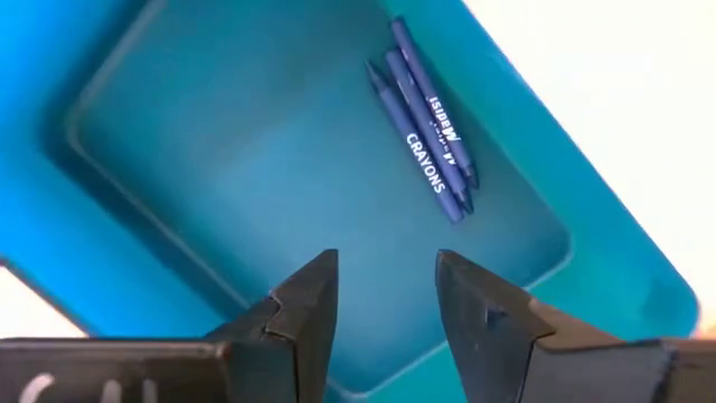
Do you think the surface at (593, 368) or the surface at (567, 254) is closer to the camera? the surface at (593, 368)
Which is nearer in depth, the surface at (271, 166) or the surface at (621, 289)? the surface at (621, 289)
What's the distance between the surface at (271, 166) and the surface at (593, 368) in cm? 17.0 cm
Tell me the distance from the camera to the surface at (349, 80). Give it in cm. 17.6 cm
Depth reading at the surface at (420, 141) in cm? 17.7 cm
